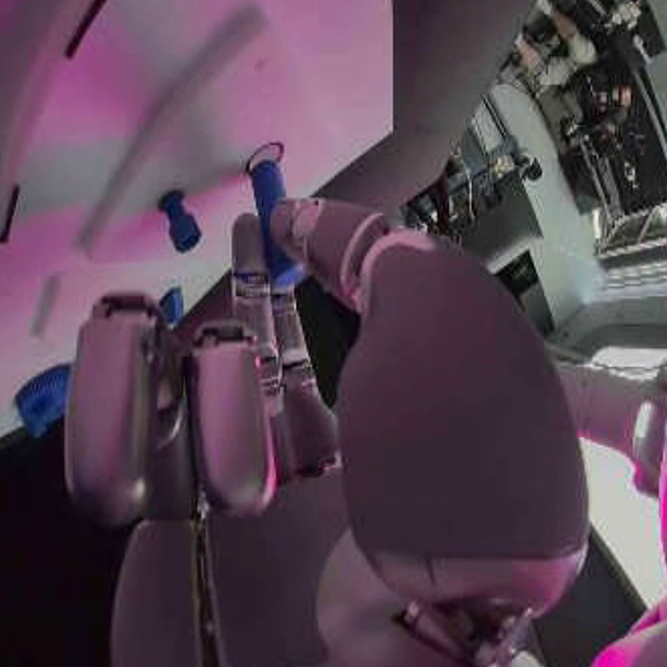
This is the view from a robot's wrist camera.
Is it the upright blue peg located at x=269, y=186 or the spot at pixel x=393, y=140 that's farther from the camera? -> The spot at pixel x=393, y=140
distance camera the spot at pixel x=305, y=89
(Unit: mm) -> 103 millimeters
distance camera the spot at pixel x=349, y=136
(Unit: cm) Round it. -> 17 centimeters
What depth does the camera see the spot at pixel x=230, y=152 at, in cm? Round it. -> 11 centimeters
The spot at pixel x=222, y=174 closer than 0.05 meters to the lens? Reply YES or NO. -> NO
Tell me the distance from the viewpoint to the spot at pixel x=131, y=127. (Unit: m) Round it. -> 0.06 meters
